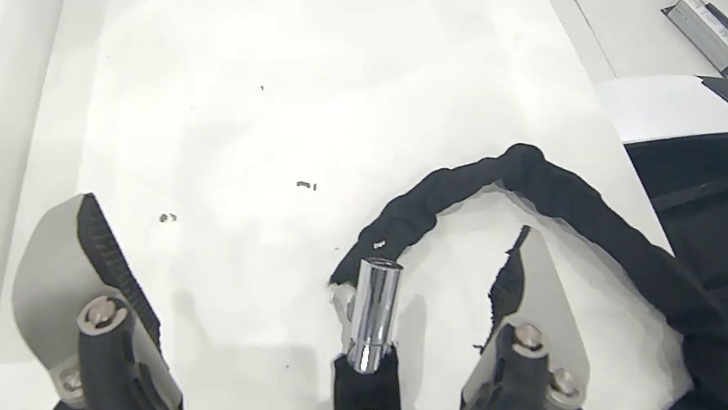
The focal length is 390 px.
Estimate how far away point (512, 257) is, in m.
0.11
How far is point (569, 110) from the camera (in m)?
0.26
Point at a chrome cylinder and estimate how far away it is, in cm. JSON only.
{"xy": [378, 275], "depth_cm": 16.0}
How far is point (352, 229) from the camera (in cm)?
21.9
